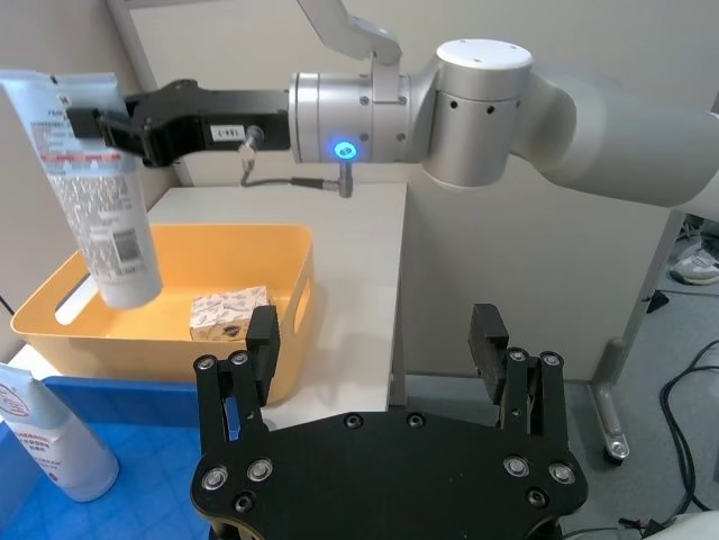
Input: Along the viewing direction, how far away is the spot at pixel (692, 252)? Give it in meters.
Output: 1.555 meters
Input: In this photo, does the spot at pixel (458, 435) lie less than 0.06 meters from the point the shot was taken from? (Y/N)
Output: N
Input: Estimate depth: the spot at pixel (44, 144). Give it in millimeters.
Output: 278 millimeters
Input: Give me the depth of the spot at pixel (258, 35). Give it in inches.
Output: 26.5 inches
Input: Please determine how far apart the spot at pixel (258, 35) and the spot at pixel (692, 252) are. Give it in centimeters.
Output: 163.3 centimeters
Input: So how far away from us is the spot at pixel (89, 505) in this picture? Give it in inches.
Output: 14.7 inches
